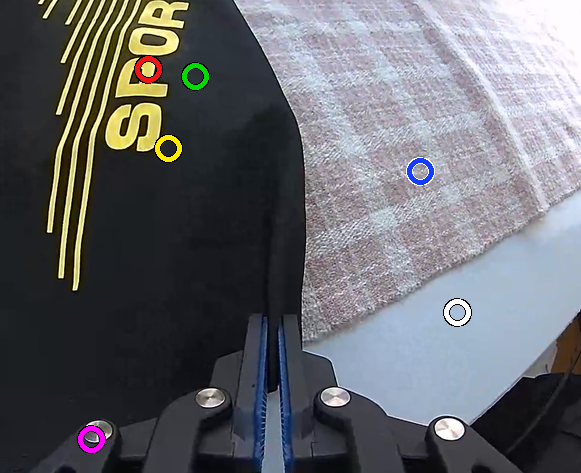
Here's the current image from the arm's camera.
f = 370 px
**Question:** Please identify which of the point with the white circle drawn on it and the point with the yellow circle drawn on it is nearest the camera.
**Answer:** The point with the yellow circle drawn on it.

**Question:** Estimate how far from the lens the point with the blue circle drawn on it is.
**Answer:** 171 mm.

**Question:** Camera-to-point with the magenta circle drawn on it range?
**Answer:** 60 mm.

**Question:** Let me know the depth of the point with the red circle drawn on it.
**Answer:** 135 mm.

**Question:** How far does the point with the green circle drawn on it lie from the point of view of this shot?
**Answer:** 141 mm.

